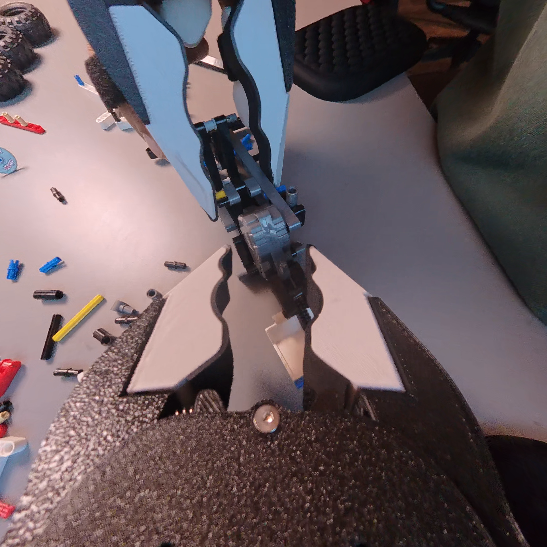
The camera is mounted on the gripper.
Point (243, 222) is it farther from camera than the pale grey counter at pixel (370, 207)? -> Nope
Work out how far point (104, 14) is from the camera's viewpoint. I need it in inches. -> It's roughly 3.7 in from the lens.
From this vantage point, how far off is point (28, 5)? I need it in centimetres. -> 29.4 cm or so.
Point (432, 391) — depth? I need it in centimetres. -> It's 6.2 cm away.
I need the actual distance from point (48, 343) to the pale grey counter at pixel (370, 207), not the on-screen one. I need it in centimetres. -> ~27.0 cm
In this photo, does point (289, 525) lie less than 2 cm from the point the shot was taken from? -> Nope
